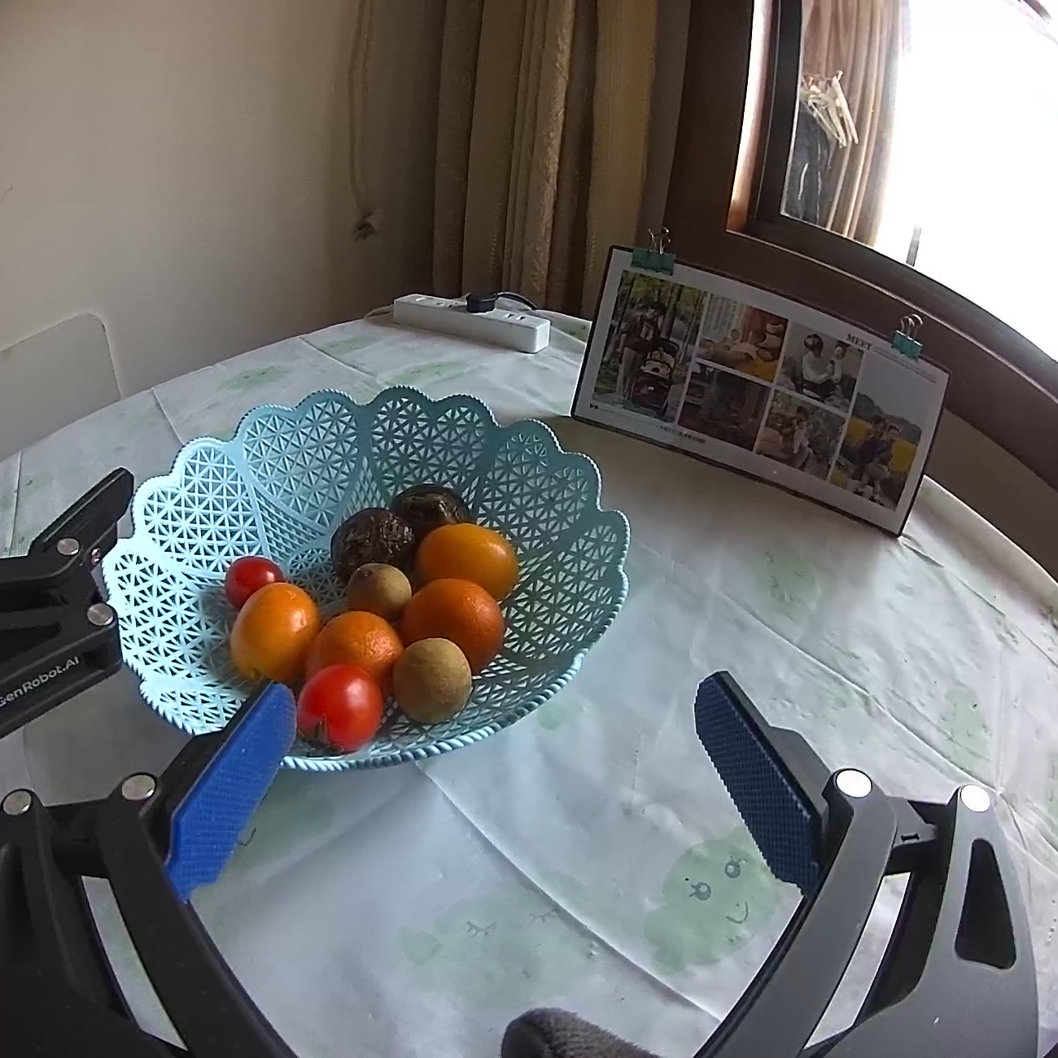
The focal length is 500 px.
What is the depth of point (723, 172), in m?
0.573
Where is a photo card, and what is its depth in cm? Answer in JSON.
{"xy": [761, 391], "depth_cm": 32.7}
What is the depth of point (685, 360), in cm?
34.2
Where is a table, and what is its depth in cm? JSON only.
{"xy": [867, 652], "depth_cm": 22.2}
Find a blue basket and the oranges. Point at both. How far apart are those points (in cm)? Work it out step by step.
Blue basket: pixel (549, 489), depth: about 24.5 cm
Oranges: pixel (456, 623), depth: about 17.9 cm
Gap in the image plane: about 6.8 cm
Depth gap = 24.5 - 17.9 = 6.6 cm
Distance = sqrt(gap in the image plane^2 + depth gap^2) = sqrt(6.8^2 + 6.6^2) = 9.5 cm
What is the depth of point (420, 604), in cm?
18.6
